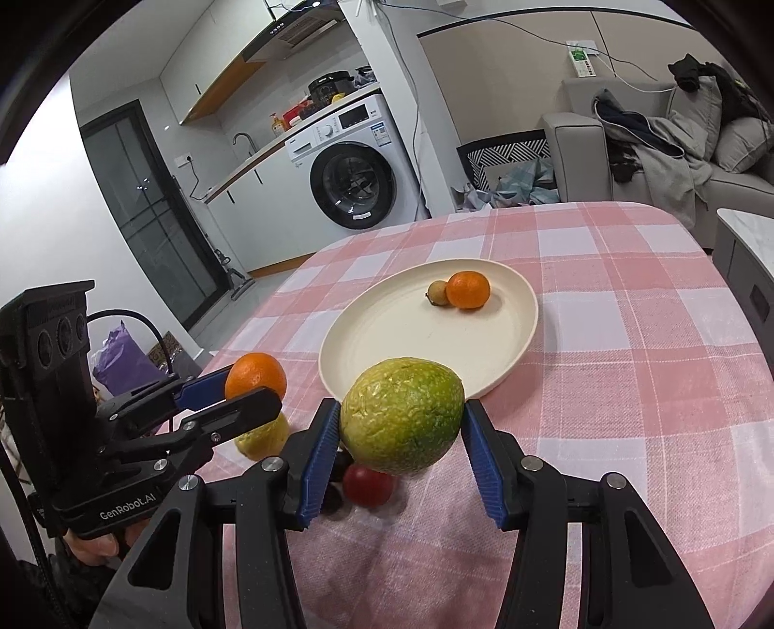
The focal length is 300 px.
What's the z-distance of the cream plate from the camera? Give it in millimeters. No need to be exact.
305 mm.
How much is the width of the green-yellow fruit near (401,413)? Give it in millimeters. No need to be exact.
44 mm.
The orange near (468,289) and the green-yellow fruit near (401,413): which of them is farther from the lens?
The orange.
